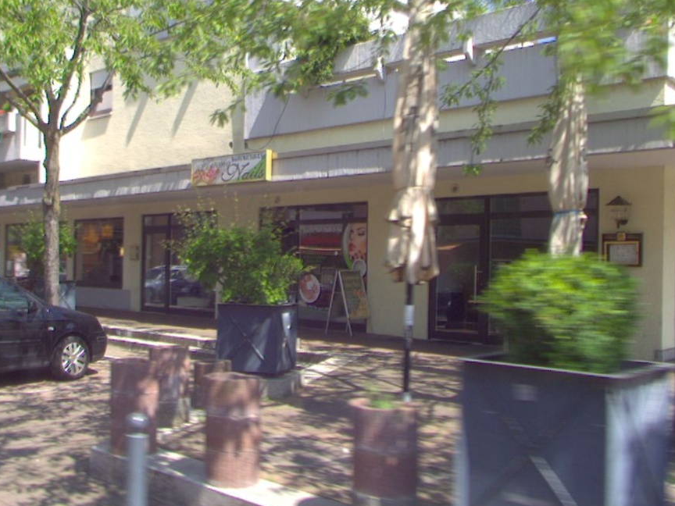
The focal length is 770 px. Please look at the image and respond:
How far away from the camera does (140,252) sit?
1909 centimetres

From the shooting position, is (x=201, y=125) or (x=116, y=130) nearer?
(x=201, y=125)

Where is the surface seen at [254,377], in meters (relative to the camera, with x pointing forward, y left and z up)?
(7.60, 0.84, -1.20)

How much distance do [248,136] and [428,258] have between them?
10984 millimetres

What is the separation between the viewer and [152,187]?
15508 mm

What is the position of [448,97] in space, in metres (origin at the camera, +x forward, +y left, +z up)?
(9.64, -1.33, 1.83)

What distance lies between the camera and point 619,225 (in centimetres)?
1178

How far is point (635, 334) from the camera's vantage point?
3.40 meters

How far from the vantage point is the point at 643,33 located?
3.51 metres

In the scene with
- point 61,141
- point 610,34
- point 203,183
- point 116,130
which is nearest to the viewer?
point 610,34

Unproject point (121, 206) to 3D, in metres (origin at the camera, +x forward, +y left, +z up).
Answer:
(19.76, 5.73, 1.19)

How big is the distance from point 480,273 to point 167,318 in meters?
7.46

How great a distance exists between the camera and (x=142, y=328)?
47.7 ft

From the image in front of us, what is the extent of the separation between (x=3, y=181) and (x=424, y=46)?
23.2 meters

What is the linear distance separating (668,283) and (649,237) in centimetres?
66

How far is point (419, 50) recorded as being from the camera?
374 centimetres

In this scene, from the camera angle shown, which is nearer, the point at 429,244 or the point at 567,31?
the point at 567,31

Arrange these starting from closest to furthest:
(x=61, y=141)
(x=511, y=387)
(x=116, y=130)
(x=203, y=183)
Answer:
(x=511, y=387), (x=61, y=141), (x=203, y=183), (x=116, y=130)

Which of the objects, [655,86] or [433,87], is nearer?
[433,87]

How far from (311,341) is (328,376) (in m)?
3.99

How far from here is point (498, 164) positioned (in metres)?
10.8

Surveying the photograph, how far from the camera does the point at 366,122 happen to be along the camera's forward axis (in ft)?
48.1

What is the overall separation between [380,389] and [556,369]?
16.0ft
